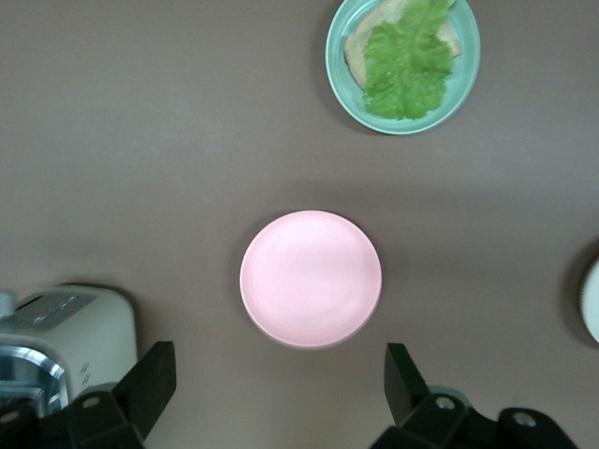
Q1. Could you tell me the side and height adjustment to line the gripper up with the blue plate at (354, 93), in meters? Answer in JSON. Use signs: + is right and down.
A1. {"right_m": 0.079, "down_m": -0.215}

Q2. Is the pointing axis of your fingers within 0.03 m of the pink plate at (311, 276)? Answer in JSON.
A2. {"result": false}

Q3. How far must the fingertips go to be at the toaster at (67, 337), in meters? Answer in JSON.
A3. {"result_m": 0.328}

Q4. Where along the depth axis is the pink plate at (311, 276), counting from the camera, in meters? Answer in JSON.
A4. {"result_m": 0.530}

